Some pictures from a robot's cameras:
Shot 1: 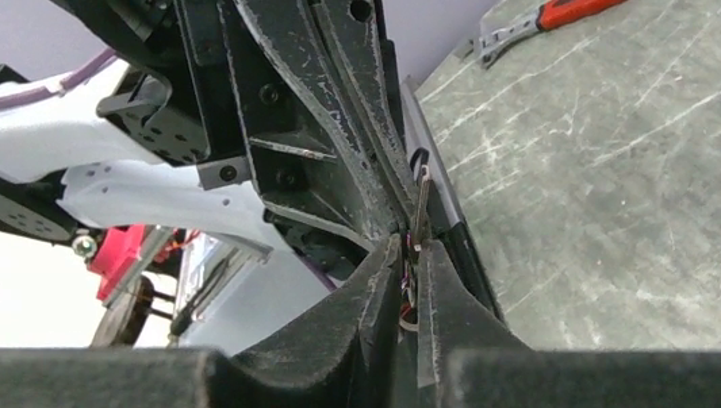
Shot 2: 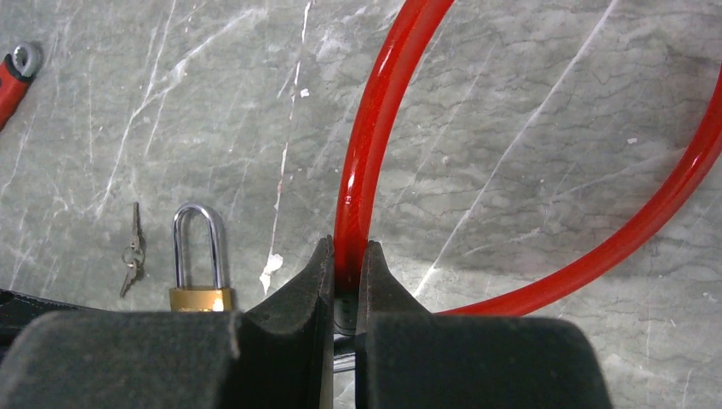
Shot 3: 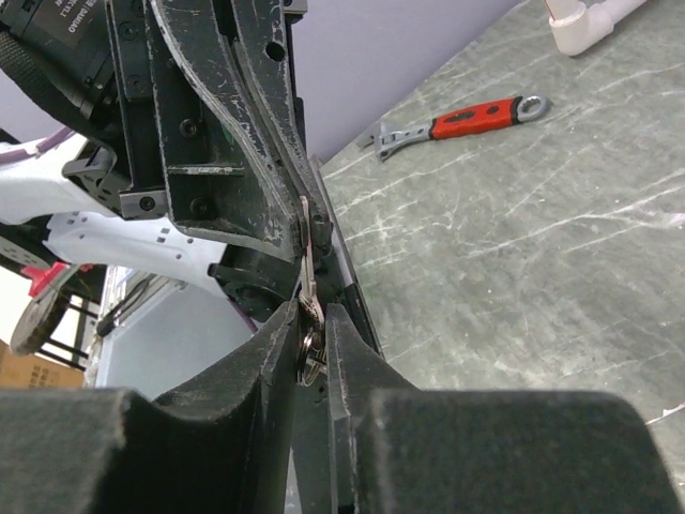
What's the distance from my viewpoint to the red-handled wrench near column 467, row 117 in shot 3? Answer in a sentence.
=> The red-handled wrench near column 467, row 117 in shot 3 has a depth from the camera of 53.3 centimeters.
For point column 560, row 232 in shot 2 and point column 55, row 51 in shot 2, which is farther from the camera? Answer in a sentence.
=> Of point column 560, row 232 in shot 2 and point column 55, row 51 in shot 2, the one sitting further away is point column 55, row 51 in shot 2.
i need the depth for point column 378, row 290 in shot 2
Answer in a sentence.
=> The camera's distance to point column 378, row 290 in shot 2 comes out to 9.3 centimeters.
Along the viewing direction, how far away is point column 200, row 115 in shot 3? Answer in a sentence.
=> Point column 200, row 115 in shot 3 lies at roughly 17.3 centimeters from the camera.
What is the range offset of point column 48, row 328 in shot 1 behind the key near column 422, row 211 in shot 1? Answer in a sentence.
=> The depth of point column 48, row 328 in shot 1 minus the depth of the key near column 422, row 211 in shot 1 comes out to 277.9 centimeters.
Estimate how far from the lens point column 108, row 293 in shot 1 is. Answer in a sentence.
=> From where the picture was taken, point column 108, row 293 in shot 1 is about 138.9 centimeters away.
